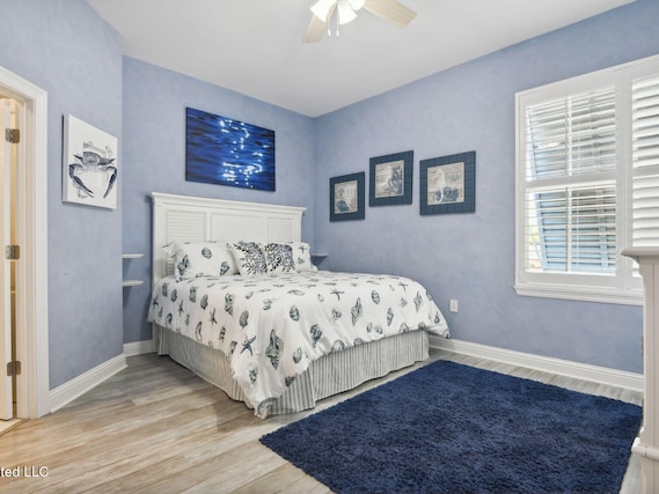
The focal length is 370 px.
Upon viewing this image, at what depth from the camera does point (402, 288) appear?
3124 millimetres

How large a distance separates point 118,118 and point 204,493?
2802mm

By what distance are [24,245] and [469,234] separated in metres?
3.38

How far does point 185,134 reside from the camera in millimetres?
3807

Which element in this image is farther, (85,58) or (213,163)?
(213,163)

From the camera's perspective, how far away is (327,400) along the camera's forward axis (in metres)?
2.46

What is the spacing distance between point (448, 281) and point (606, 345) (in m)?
1.27

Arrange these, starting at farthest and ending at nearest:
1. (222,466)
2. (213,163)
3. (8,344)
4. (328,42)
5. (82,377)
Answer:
(213,163) > (328,42) > (82,377) > (8,344) > (222,466)

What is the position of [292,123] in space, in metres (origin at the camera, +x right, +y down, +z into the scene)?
(-0.48, -1.60, 4.81)

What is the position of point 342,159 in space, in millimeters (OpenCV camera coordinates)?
(154, -1102, 4688)

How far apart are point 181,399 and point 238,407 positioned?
415 millimetres

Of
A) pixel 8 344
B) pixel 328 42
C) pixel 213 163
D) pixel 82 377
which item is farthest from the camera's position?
pixel 213 163

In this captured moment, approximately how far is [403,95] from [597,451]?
344 cm

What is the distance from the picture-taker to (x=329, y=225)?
190 inches

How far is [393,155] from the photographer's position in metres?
4.11

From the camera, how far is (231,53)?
11.1 ft

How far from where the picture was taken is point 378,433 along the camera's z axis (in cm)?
201

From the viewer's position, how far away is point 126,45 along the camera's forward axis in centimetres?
319

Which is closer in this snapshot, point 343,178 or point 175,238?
point 175,238

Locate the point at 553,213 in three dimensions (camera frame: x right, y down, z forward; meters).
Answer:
(1.78, -0.27, 3.05)

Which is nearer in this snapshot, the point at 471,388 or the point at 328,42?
the point at 471,388

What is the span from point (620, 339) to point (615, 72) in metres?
1.92

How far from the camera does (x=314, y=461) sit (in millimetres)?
1739
